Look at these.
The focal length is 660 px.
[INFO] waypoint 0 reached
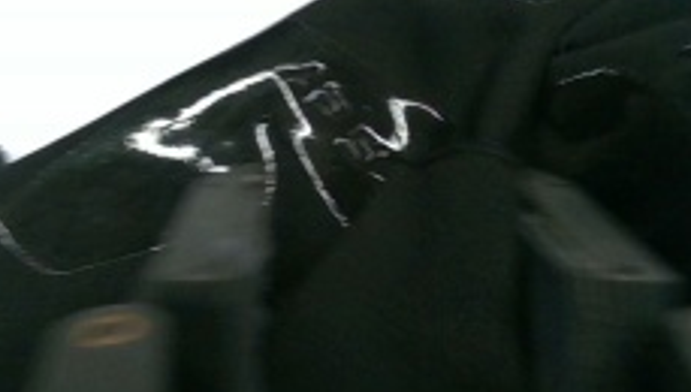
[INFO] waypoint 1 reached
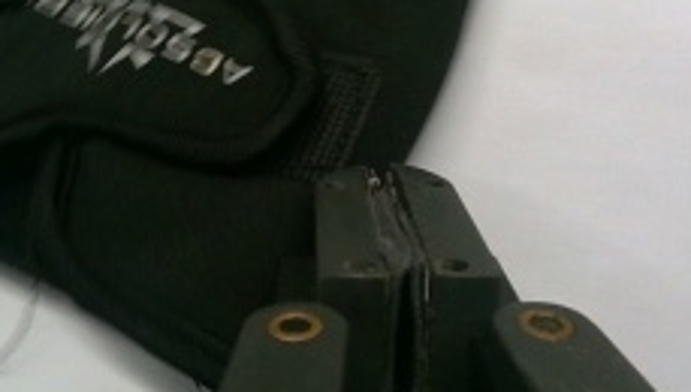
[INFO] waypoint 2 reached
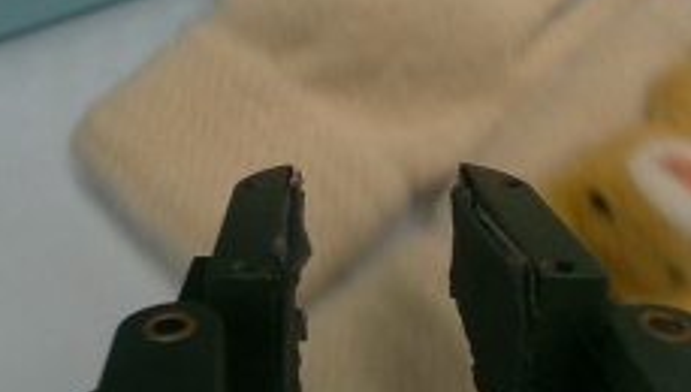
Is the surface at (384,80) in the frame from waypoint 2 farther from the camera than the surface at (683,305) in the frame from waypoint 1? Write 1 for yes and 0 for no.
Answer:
1
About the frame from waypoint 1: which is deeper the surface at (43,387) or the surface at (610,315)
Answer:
The surface at (610,315).
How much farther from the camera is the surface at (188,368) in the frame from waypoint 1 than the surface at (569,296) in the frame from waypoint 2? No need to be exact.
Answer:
3 centimetres.
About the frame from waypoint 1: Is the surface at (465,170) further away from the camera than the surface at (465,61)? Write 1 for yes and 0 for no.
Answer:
0
